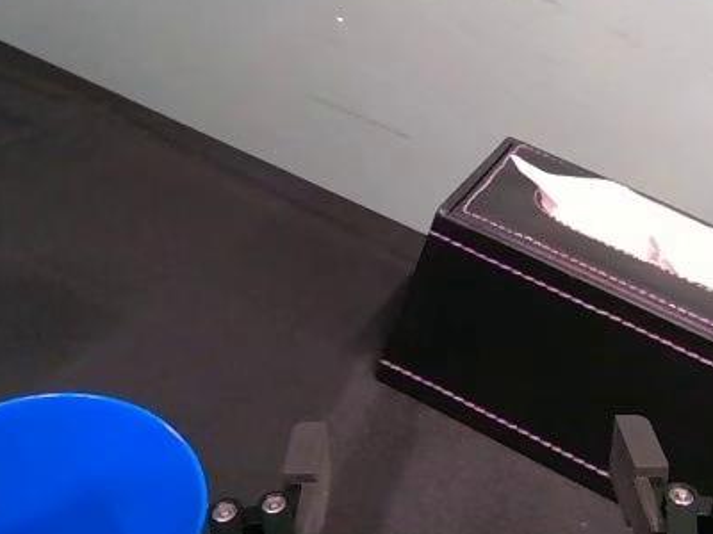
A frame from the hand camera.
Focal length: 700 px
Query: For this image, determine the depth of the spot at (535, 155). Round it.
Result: Approx. 37cm
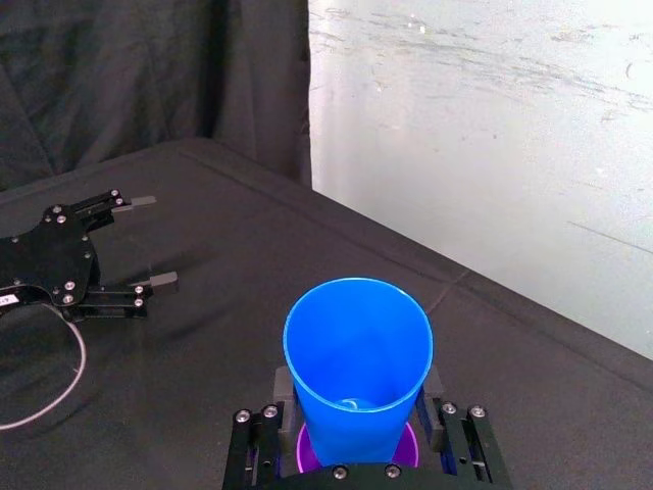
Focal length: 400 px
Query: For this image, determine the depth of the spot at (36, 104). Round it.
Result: Approx. 60cm
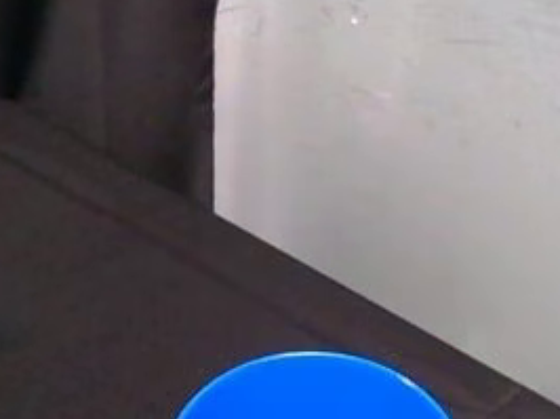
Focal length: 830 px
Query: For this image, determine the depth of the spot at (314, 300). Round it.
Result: Approx. 54cm
